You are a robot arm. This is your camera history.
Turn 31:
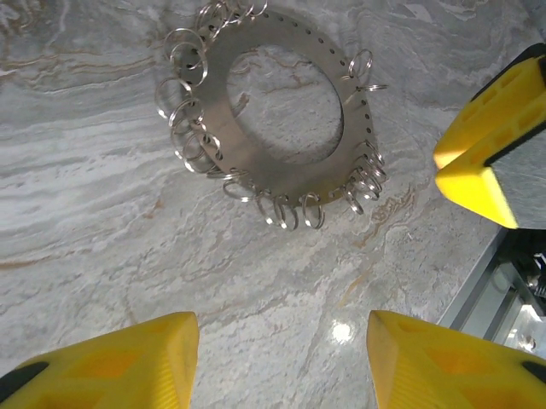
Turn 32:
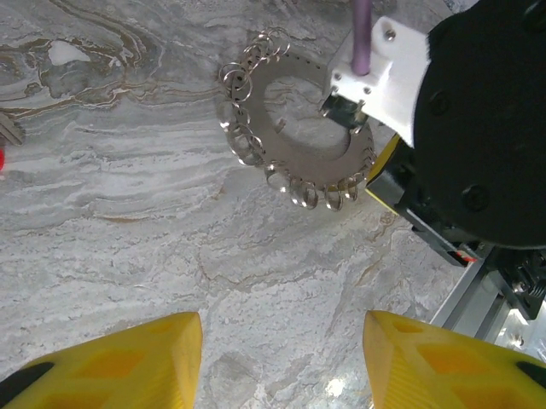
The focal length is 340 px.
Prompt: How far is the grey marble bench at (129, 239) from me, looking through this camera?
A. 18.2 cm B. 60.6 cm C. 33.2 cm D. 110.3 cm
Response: A

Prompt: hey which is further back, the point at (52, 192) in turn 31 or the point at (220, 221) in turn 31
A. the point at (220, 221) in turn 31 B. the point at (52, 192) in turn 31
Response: A

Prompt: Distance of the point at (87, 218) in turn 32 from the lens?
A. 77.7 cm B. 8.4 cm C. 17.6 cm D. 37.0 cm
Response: C

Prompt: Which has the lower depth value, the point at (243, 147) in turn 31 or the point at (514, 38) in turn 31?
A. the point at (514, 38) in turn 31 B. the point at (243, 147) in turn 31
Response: B

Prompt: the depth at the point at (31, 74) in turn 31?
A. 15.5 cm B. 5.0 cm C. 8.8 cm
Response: A

